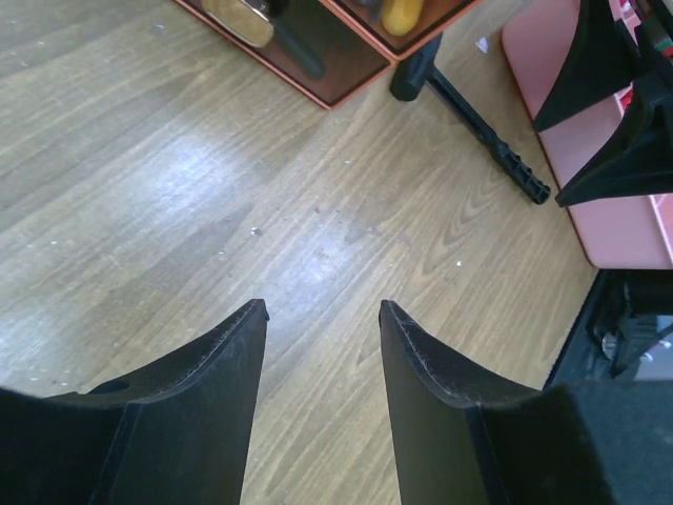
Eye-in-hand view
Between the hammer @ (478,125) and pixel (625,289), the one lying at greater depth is pixel (625,289).
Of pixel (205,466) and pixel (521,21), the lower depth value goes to pixel (205,466).
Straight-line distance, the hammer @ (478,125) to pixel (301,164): 0.18 metres.
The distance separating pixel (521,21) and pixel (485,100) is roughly 0.08 metres.
